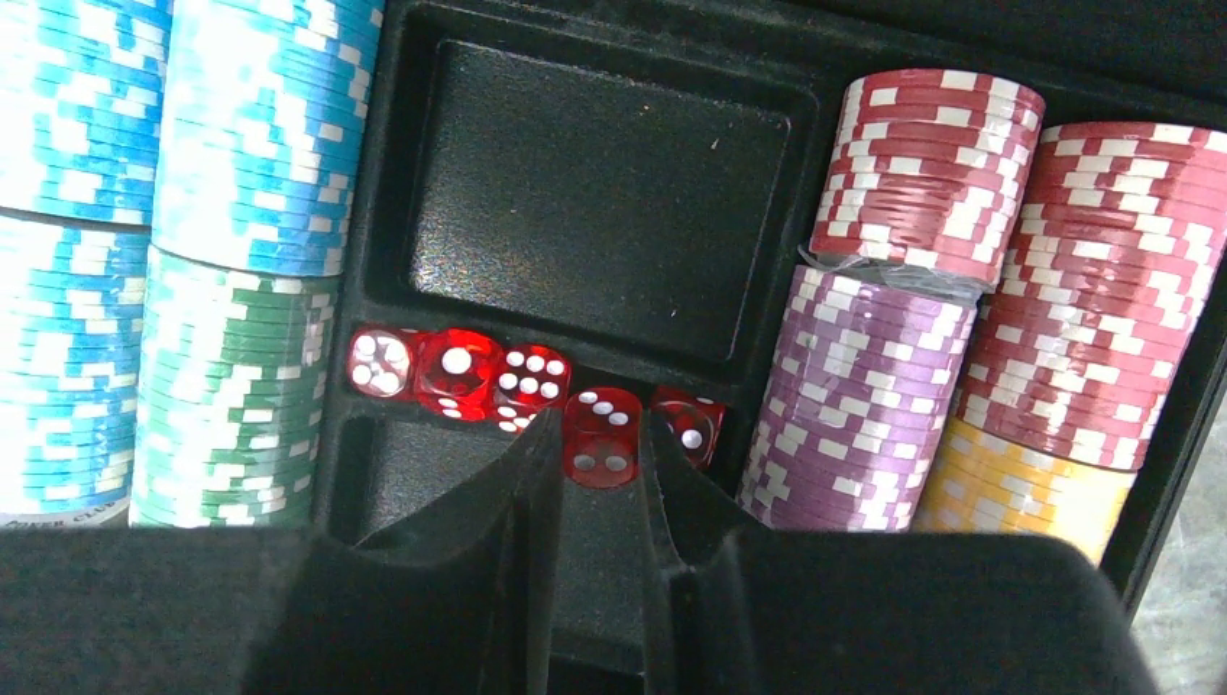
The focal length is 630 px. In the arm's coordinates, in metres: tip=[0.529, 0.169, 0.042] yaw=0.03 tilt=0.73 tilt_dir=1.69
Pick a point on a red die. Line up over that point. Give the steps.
Red die: at (604, 449)
Where the gripper would land: (603, 416)
Offset right in the image ≈ 0.001 m
Offset up in the image ≈ -0.007 m
Image right, in the arm's axes = (cos(yaw), sin(yaw)) = (cos(0.03), sin(0.03)) = (1.000, 0.030)
Image up, in the arm's axes = (-sin(yaw), cos(yaw)) = (-0.030, 1.000)
Move = offset right × image right + offset up × image up = 0.001 × (1.000, 0.030) + (-0.007) × (-0.030, 1.000) = (0.001, -0.007) m
Goal = tip + move = (0.529, 0.169) + (0.001, -0.007) = (0.530, 0.162) m
Distance to move = √(0.001² + (-0.007)²) = 0.007 m
Already lined up (within 0.02 m)? 0.007 < 0.02, so yes
